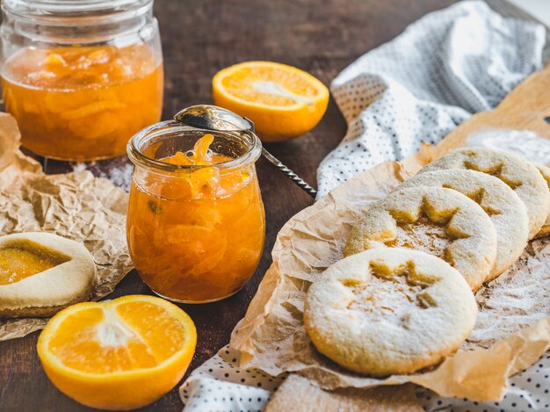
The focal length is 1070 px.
How far into the scene is the glass jar of orange jam at pixel (x=195, y=211), counting from the camera? Roughly is fine. Use a full sentence. Answer: The glass jar of orange jam at pixel (x=195, y=211) is at a depth of 494 mm.
Please tell me whether the metal spoon at pixel (x=234, y=124) or the sliced orange at pixel (x=271, y=97) is farther from the camera. Use a full sentence. Answer: Between the metal spoon at pixel (x=234, y=124) and the sliced orange at pixel (x=271, y=97), the more distant from the lens is the sliced orange.
The sliced orange at pixel (x=271, y=97) and pixel (x=299, y=144): distance? Roughly is fine. Reply in plain English. Answer: Straight-line distance, the sliced orange at pixel (x=271, y=97) to pixel (x=299, y=144): 38 mm.
camera to the jar rim at pixel (x=174, y=168) distance pls
Roughly is fine. Use a full sentence. Answer: The camera's distance to the jar rim at pixel (x=174, y=168) comes out to 486 mm.
How far is the round shortbread biscuit at pixel (x=388, y=311) from where the picture was taken? Roughly is fine. Use a full sentence. Answer: The distance between the lens and the round shortbread biscuit at pixel (x=388, y=311) is 467 mm.
How far into the scene is pixel (x=510, y=66), counting from the camera? Roughly is fine. Use a full sentence. Answer: Pixel (x=510, y=66) lies at roughly 802 mm from the camera.
Which object lies further away from the lens, pixel (x=248, y=241) or pixel (x=299, y=144)? Use a full sentence. Answer: Of pixel (x=248, y=241) and pixel (x=299, y=144), the more remote from the camera is pixel (x=299, y=144).
Does the gap between the lens and pixel (x=401, y=148) exceed 1000 mm? Answer: no
